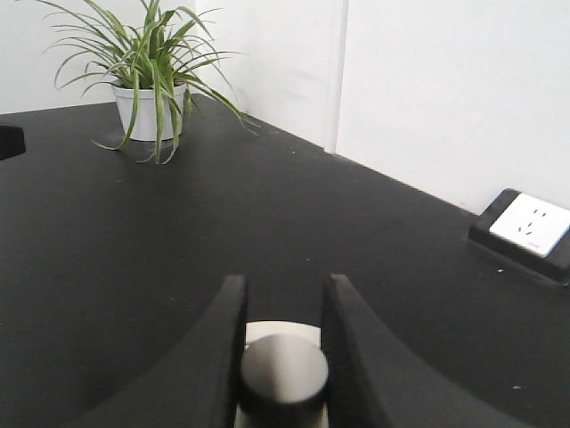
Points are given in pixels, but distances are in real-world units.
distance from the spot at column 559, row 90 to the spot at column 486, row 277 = 11.4 inches.
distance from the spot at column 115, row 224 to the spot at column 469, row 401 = 28.3 inches.
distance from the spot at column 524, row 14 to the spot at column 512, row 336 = 18.1 inches.
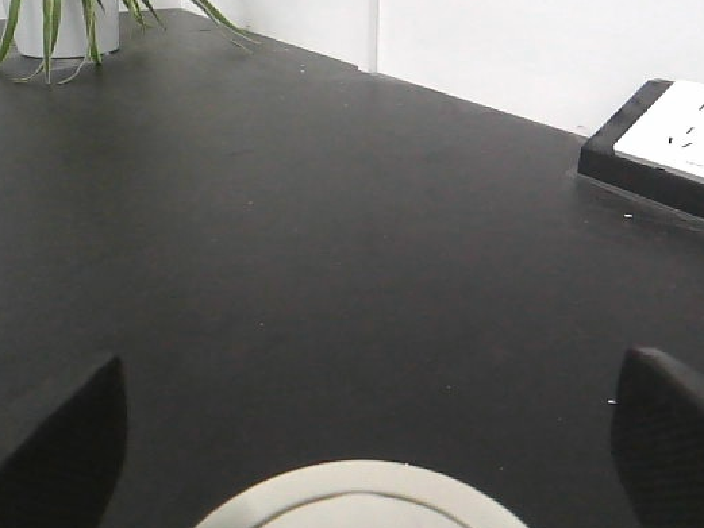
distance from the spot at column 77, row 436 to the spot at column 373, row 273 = 12.3 inches.
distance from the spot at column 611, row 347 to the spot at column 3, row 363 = 11.7 inches.
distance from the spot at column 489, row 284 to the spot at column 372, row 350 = 3.8 inches.
